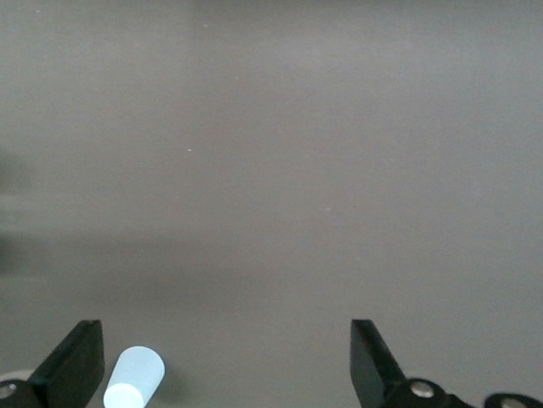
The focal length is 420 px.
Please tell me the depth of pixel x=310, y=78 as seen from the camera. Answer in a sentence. I'd say 57.0 centimeters.
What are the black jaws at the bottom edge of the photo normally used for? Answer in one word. Gripping
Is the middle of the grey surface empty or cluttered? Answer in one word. Empty
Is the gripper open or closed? The gripper is open.
